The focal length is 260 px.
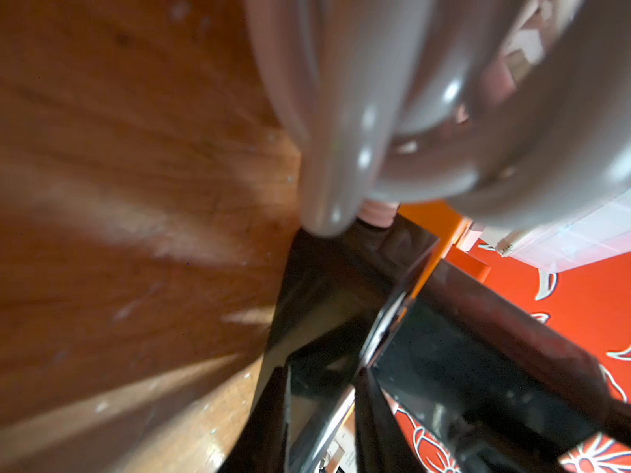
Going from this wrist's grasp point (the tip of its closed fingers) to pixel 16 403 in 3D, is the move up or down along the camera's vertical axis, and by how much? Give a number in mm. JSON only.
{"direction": "up", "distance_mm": 26}

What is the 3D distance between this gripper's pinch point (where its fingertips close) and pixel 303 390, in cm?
0.8

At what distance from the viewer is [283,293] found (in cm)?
8.7

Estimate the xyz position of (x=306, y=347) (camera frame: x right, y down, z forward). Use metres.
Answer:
(-0.003, 0.035, 0.091)

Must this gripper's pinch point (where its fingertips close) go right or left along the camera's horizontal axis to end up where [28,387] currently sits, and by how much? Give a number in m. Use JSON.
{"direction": "left", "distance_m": 0.040}

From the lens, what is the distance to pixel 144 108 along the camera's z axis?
3.2 cm

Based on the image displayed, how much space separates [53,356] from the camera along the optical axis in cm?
3.8

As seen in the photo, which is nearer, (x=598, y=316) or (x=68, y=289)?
(x=68, y=289)

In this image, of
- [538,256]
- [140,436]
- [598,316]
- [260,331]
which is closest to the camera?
[140,436]

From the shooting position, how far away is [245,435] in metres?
0.07

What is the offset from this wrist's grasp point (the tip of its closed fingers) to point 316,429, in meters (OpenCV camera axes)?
(0.000, 0.022, 0.008)

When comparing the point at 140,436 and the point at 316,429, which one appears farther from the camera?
the point at 316,429

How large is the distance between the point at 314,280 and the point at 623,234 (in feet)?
1.83

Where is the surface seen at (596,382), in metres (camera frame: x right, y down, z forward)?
(0.114, 0.056, 0.109)

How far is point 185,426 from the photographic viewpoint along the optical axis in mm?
82

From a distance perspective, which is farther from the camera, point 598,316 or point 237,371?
point 598,316

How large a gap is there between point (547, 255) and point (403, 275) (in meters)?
0.61

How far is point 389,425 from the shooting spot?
69mm

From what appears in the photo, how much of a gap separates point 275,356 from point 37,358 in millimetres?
73

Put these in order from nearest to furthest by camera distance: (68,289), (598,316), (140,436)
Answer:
(68,289), (140,436), (598,316)

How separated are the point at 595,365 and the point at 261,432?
0.14 metres

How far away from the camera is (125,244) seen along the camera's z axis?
38 mm

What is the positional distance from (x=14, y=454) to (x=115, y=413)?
0.047ft

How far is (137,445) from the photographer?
0.07m

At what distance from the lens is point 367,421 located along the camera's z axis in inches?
2.79

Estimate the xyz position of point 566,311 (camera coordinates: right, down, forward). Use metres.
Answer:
(0.568, 0.158, 0.599)

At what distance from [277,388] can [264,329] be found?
0.060 ft
